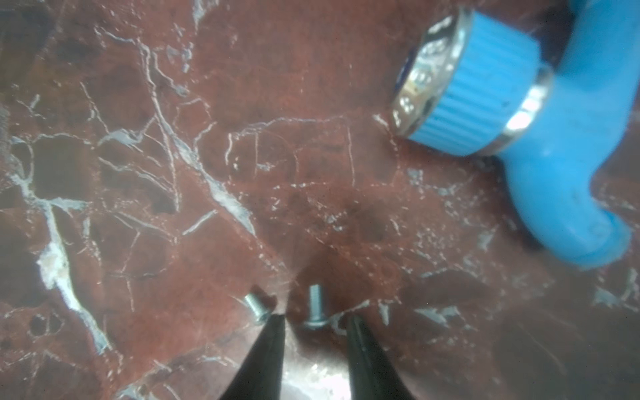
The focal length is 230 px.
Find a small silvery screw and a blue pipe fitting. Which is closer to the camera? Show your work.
Small silvery screw: pixel (316, 321), depth ≈ 10.3 cm
Blue pipe fitting: pixel (481, 99), depth ≈ 6.2 cm
Comparison: 6.2 < 10.3
Answer: blue pipe fitting
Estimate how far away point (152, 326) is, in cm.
11.7
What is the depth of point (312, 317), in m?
0.104
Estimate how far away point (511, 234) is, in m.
0.091
